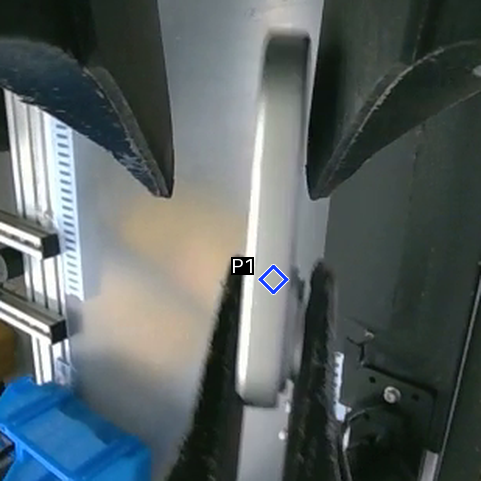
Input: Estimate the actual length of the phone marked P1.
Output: 6.9cm.
